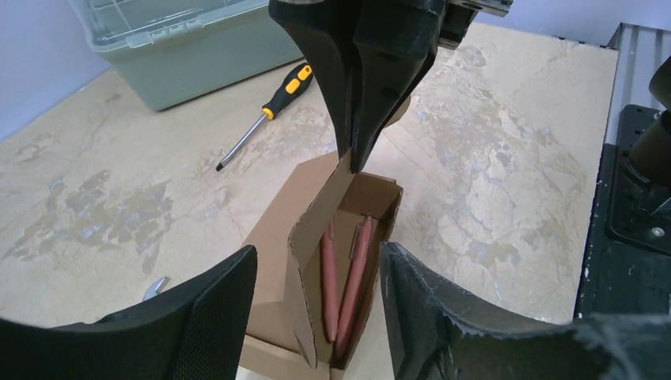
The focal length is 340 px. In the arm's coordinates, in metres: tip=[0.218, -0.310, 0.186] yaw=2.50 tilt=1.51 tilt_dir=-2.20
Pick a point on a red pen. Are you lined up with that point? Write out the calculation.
Red pen: at (355, 277)
Going straight down, the gripper lands at: (347, 339)
Error right in the image ≈ 0.007 m
Error up in the image ≈ 0.055 m
Image right, in the arm's axes = (cos(yaw), sin(yaw)) = (cos(2.50), sin(2.50)) = (-0.801, 0.598)
Image up, in the arm's axes = (-sin(yaw), cos(yaw)) = (-0.598, -0.801)
Move = error right * image right + error up * image up = 0.007 * (-0.801, 0.598) + 0.055 * (-0.598, -0.801) = (-0.038, -0.040) m
Target = tip + move = (0.218, -0.310) + (-0.038, -0.040) = (0.180, -0.350) m
Length of the move = sqrt((-0.038)^2 + (-0.040)^2) = 0.055 m
Lined up (within 0.02 m)? 0.055 >= 0.02, so no
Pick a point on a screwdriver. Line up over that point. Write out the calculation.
Screwdriver: at (299, 77)
Going straight down, the gripper lands at: (347, 339)
Error right in the image ≈ -0.061 m
Error up in the image ≈ 0.334 m
Image right, in the arm's axes = (cos(yaw), sin(yaw)) = (cos(2.50), sin(2.50)) = (-0.801, 0.598)
Image up, in the arm's axes = (-sin(yaw), cos(yaw)) = (-0.598, -0.801)
Move = error right * image right + error up * image up = -0.061 * (-0.801, 0.598) + 0.334 * (-0.598, -0.801) = (-0.151, -0.304) m
Target = tip + move = (0.218, -0.310) + (-0.151, -0.304) = (0.067, -0.614) m
Length of the move = sqrt((-0.151)^2 + (-0.304)^2) = 0.339 m
Lined up before the move (within 0.02 m)? 0.339 >= 0.02, so no
